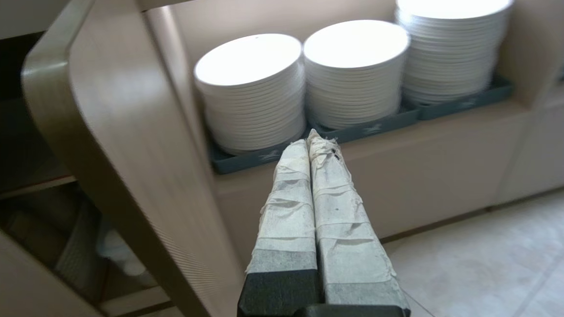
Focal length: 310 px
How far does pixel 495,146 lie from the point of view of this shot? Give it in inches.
34.4 in
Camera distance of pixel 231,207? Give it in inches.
29.5 in
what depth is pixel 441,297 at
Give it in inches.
35.0 in
